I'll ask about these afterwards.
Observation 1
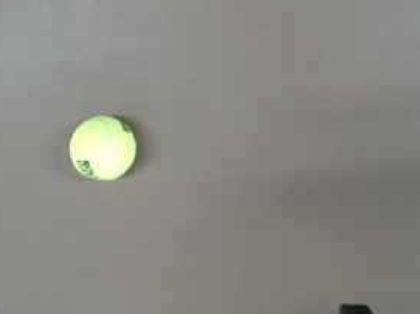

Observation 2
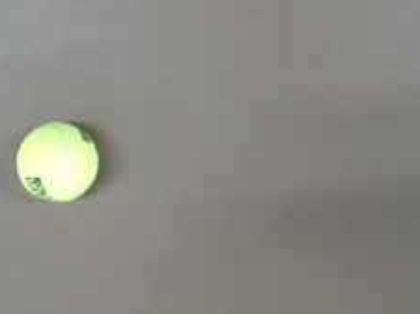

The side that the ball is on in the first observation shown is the left.
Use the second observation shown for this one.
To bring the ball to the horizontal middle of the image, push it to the right.
